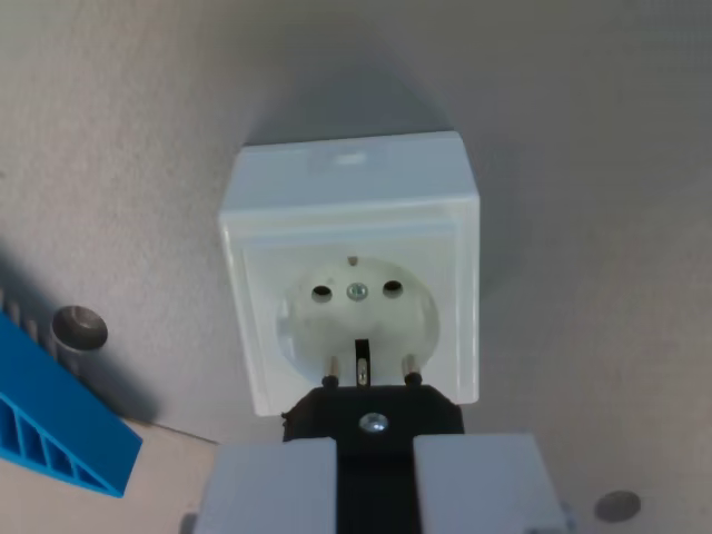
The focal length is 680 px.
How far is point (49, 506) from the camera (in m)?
0.27
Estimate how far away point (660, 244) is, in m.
0.21
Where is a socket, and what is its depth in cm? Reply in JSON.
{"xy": [352, 234], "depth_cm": 15.4}
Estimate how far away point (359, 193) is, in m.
0.16
